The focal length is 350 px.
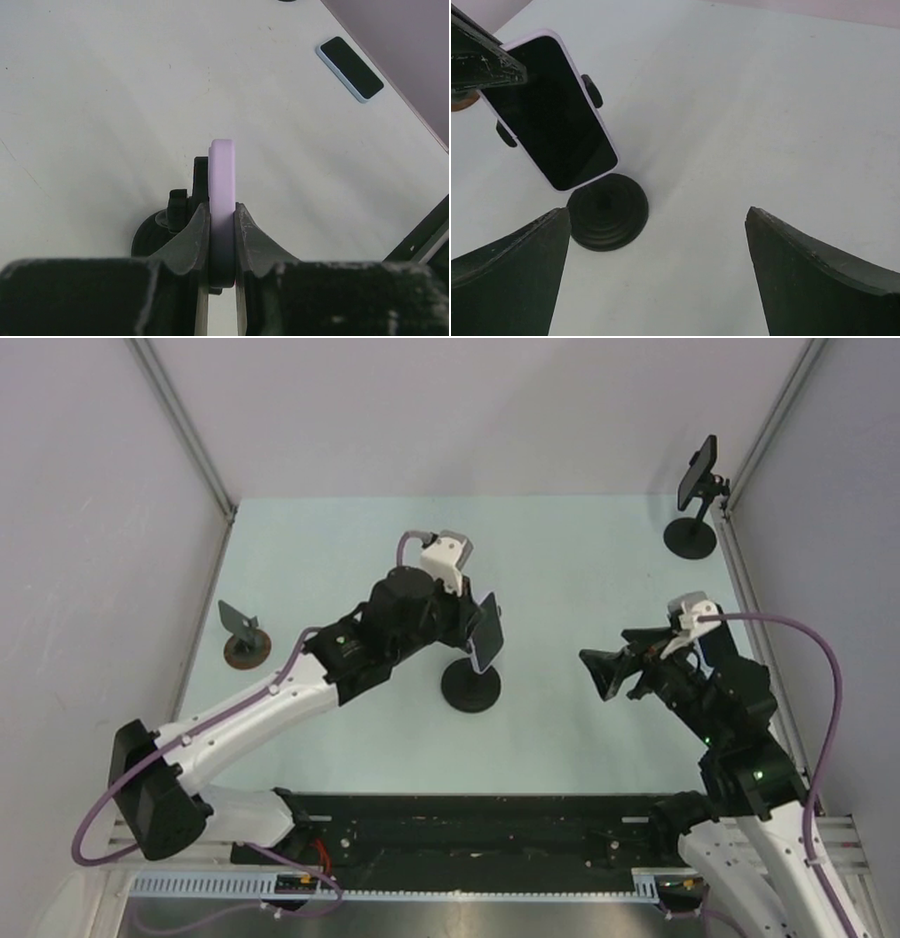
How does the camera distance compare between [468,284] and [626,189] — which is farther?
[626,189]

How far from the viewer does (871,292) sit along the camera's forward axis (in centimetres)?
6.3

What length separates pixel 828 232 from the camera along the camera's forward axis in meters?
0.409

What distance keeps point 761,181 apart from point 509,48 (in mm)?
333

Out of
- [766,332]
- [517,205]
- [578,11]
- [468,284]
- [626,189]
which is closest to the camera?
[468,284]

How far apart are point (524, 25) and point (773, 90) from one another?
60.1cm

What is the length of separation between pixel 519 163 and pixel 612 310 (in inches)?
11.58

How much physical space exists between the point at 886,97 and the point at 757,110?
18.1cm

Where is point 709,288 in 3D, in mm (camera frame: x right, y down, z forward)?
(39, 138, 394)

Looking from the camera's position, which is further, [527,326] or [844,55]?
[844,55]

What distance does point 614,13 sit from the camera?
755mm

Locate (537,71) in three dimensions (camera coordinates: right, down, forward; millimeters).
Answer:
(-109, -76, 269)

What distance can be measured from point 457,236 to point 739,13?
628 millimetres

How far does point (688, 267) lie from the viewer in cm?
41.1

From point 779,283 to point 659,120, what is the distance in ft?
1.513

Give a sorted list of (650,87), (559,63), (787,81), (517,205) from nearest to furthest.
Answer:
(559,63), (517,205), (787,81), (650,87)

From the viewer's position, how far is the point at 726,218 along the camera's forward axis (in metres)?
0.440

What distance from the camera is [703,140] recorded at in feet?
1.694

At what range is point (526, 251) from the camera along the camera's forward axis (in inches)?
3.93

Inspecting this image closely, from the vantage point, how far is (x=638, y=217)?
0.444 metres

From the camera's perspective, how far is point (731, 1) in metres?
0.702

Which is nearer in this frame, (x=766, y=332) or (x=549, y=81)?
(x=549, y=81)

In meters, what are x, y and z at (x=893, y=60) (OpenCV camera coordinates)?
(0.332, -0.164, 0.544)
